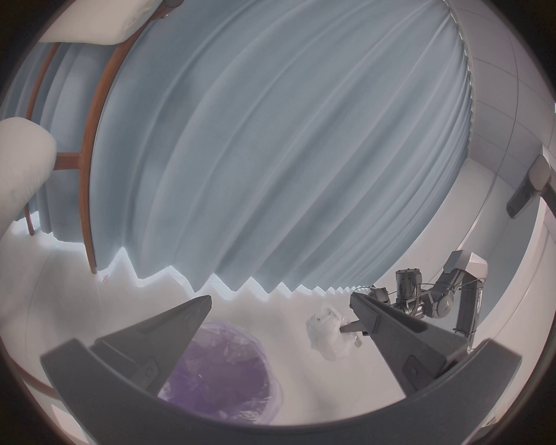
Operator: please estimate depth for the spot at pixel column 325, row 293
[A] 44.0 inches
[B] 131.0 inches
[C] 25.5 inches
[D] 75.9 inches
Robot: [A]
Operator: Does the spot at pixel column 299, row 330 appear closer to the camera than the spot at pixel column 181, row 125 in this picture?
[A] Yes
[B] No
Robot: [B]
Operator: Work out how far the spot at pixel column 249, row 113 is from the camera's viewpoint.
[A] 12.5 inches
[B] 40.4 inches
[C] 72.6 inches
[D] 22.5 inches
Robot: [A]
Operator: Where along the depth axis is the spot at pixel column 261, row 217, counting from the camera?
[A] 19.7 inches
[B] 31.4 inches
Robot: [A]
